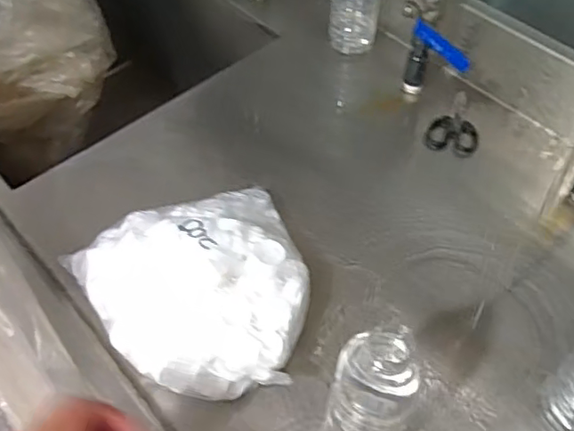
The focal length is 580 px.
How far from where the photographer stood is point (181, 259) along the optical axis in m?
0.521

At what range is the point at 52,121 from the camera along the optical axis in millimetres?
977

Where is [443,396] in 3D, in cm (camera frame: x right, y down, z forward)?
(14.4, 16.7, 53.3)

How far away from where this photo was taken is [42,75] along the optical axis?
3.021 feet

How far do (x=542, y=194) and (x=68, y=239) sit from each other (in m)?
0.554

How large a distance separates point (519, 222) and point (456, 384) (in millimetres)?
254

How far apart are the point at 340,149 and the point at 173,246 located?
0.428 meters

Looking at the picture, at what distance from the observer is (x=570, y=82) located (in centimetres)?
68.8

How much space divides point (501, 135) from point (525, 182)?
2.96 inches

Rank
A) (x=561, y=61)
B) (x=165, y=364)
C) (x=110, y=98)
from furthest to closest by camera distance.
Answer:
1. (x=110, y=98)
2. (x=561, y=61)
3. (x=165, y=364)

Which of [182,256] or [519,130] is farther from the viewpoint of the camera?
[519,130]

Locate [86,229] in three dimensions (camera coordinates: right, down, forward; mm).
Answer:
(-230, 16, 662)

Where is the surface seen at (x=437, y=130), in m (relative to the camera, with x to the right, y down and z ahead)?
(0.188, -0.107, 0.725)

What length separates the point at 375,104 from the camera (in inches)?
33.22

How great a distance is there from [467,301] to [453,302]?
1.5 centimetres

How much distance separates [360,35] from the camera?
0.813m

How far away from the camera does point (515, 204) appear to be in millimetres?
708

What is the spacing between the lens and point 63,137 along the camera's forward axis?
39.82 inches

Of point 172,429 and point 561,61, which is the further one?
point 561,61

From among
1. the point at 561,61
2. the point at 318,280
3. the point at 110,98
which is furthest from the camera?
the point at 110,98

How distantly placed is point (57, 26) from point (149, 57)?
403mm

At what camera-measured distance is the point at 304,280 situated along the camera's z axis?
0.543m

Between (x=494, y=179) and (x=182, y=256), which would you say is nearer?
(x=182, y=256)
